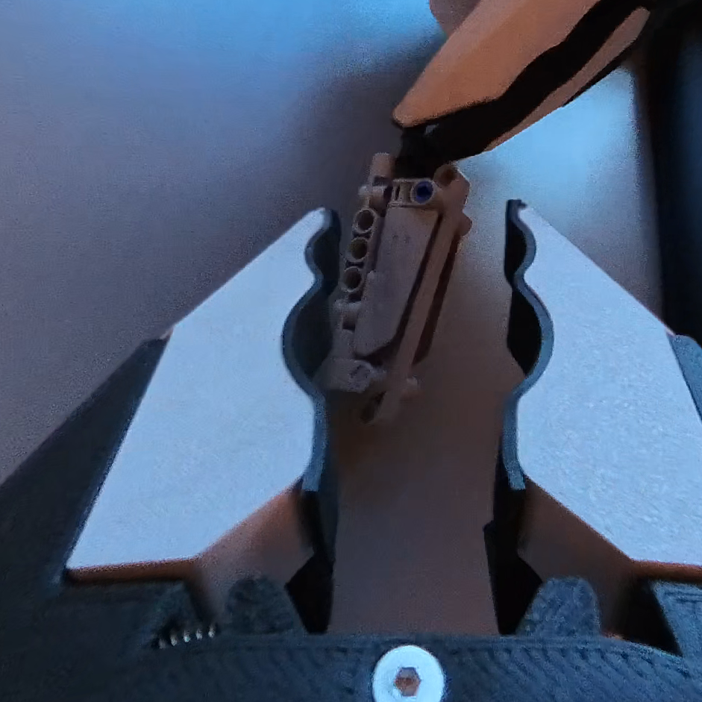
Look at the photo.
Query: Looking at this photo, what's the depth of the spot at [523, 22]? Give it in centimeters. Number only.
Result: 13.6
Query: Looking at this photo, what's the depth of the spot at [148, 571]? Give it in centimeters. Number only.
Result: 7.0
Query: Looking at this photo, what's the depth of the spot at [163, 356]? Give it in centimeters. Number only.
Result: 9.5
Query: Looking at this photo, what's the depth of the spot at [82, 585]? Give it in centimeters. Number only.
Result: 7.0
